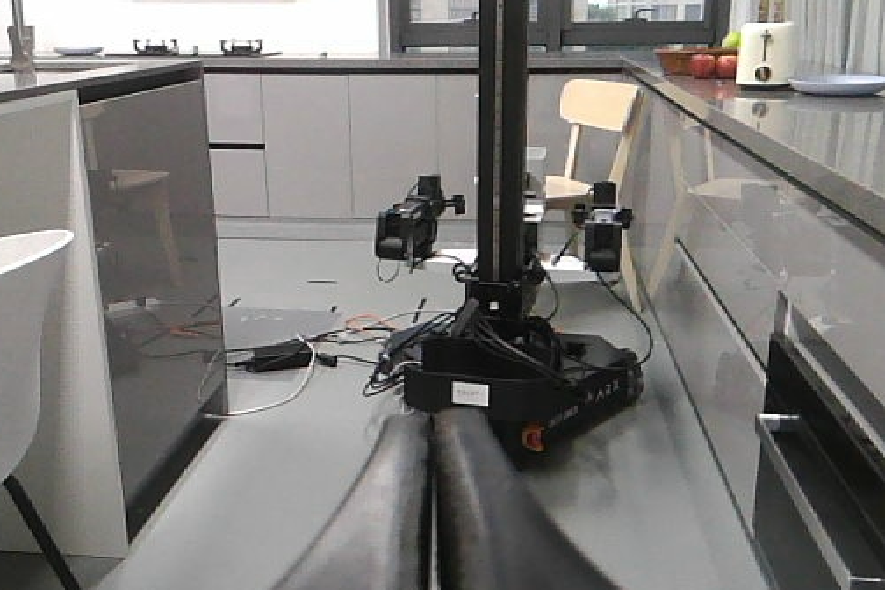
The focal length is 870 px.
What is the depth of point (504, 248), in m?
2.131
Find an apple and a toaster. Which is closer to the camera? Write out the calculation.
Apple: at (703, 64), depth ≈ 240.9 cm
Toaster: at (764, 64), depth ≈ 210.6 cm
Depths: 210.6 < 240.9
Answer: toaster
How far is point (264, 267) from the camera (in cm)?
371.0
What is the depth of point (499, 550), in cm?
8.1
